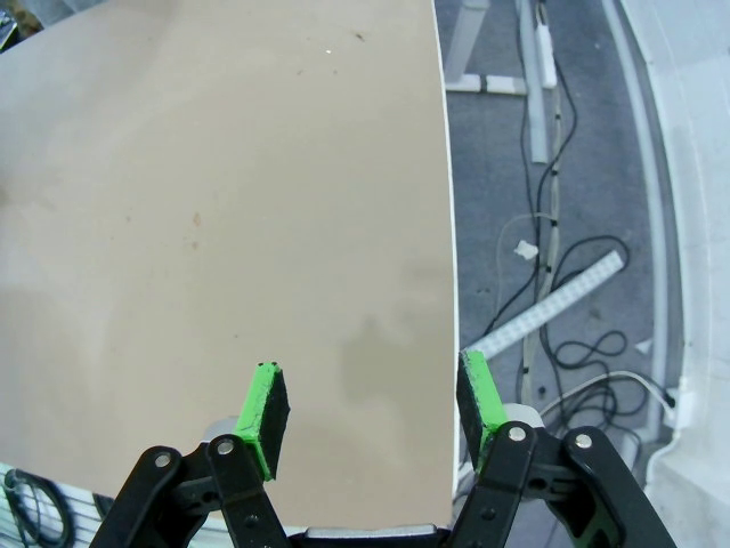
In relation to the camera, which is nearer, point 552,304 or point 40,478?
point 40,478

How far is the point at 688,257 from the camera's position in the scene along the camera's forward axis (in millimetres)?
1057

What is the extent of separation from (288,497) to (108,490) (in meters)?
0.211

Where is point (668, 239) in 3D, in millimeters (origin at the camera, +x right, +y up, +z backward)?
(1026, 146, -1129)

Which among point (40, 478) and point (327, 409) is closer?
point (327, 409)

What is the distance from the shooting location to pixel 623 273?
1.174 meters

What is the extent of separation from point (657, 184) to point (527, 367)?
78.8cm

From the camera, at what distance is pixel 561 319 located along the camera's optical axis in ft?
3.886

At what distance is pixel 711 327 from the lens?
3.127 ft

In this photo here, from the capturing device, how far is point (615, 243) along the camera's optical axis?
1177 mm

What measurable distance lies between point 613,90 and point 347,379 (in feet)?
4.762

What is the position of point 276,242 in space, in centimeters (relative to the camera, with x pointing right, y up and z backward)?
(-7.6, 3.4, -34.4)

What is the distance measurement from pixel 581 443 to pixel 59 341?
463 mm

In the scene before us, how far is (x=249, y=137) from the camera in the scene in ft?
1.136

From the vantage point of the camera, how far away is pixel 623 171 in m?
1.177

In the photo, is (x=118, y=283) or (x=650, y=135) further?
(x=650, y=135)

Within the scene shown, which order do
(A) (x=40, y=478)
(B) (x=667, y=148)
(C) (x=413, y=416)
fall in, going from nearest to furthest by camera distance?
(C) (x=413, y=416) < (A) (x=40, y=478) < (B) (x=667, y=148)

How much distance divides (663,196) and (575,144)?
37.2cm

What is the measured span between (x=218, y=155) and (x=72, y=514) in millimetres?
526

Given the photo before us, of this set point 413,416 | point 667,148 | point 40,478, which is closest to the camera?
point 413,416

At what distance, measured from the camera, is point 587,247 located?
1.183 metres

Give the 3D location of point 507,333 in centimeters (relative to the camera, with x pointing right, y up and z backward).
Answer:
(42.6, -15.5, -119.3)

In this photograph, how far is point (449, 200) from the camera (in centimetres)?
33.7
